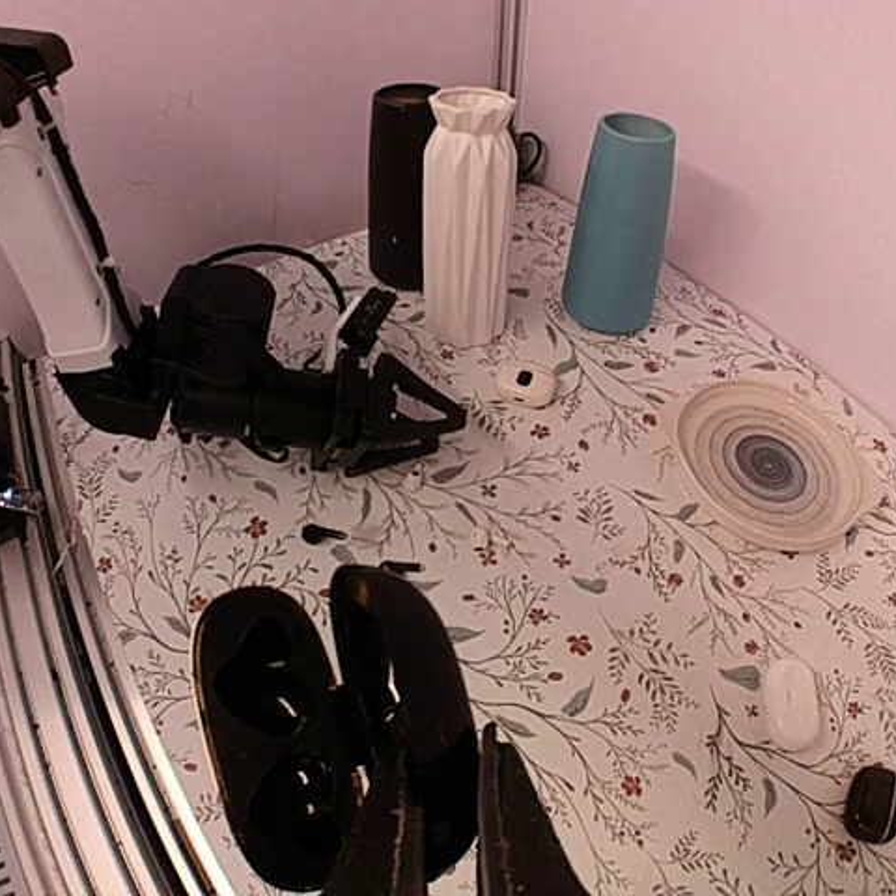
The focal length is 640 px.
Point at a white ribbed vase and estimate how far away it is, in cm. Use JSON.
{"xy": [471, 159], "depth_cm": 47.6}
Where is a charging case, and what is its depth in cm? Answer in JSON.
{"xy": [297, 738], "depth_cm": 9.2}
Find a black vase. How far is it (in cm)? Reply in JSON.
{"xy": [400, 116], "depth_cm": 53.7}
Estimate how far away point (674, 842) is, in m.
0.32
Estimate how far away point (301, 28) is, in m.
0.62
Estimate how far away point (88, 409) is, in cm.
38.8
